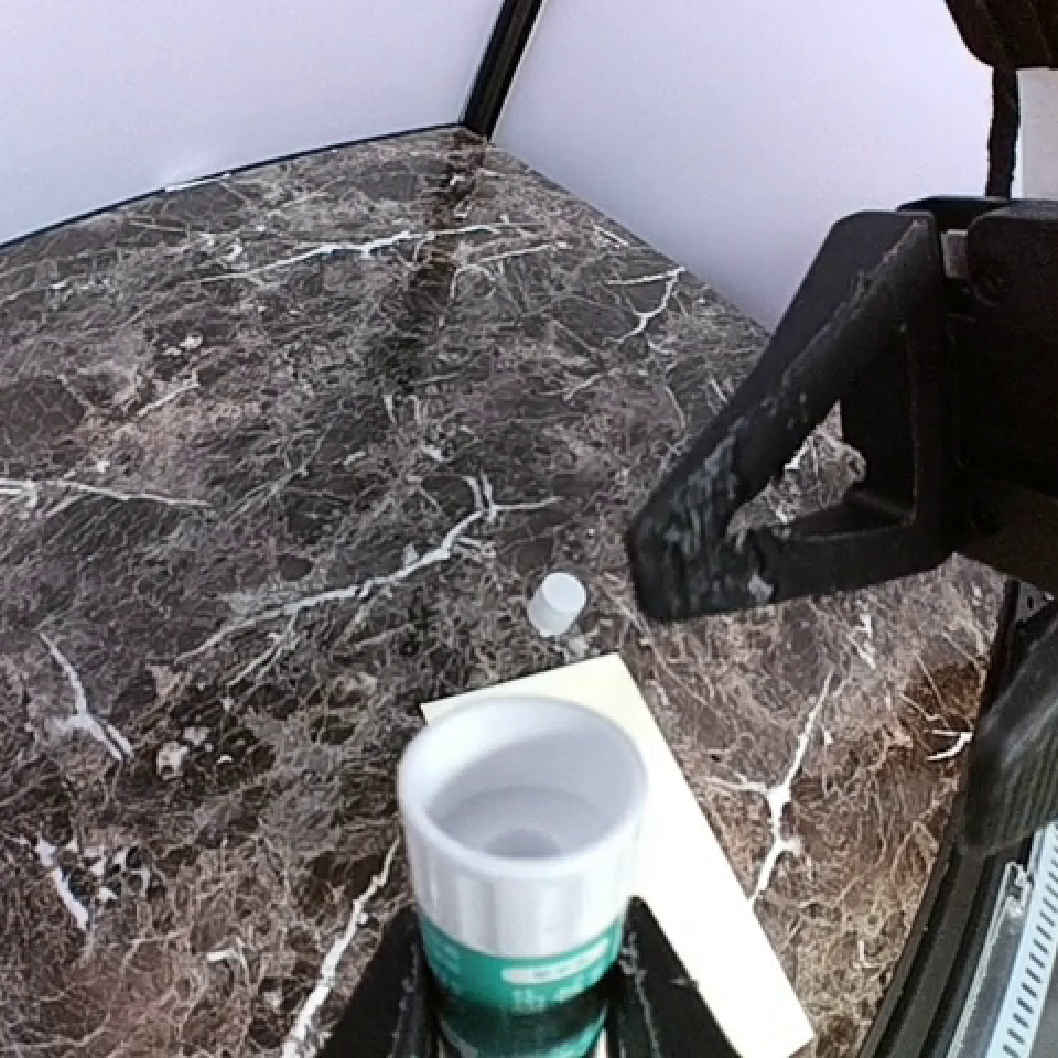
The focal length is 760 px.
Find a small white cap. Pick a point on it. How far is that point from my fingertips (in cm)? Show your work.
Where the fingertips would meet: pixel (524, 933), depth ≈ 9.2 cm
Small white cap: pixel (560, 596), depth ≈ 36.8 cm
Ahead = object depth - fingertip depth = 36.8 - 9.2 = 27.6 cm
Right of the fingertips ≈ 2.4 cm
Down from the fingertips ≈ -2.3 cm
Straight-line distance = √(ahead² + right² + down²) = √(27.6² + 2.4² + (-2.3)²) = 27.8 cm
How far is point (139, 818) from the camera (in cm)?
25.9
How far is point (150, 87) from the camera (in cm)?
46.4
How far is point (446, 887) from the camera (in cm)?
6.2
